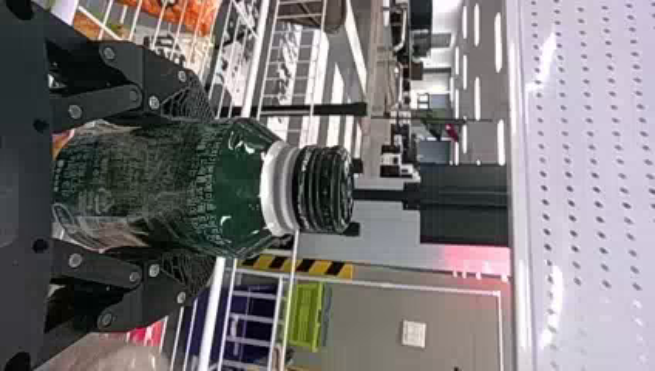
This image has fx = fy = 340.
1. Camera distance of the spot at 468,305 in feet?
6.0 feet
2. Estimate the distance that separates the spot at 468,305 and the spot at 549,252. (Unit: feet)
5.5 feet
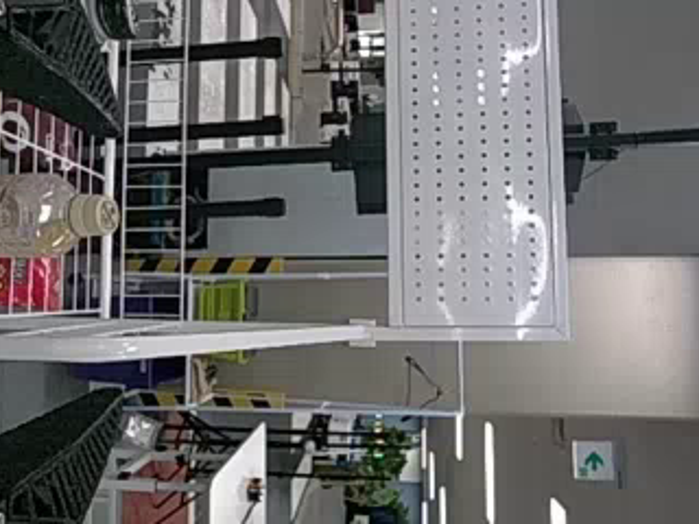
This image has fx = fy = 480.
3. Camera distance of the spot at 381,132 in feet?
5.0 feet
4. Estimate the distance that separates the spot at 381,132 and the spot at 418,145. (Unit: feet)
3.4 feet
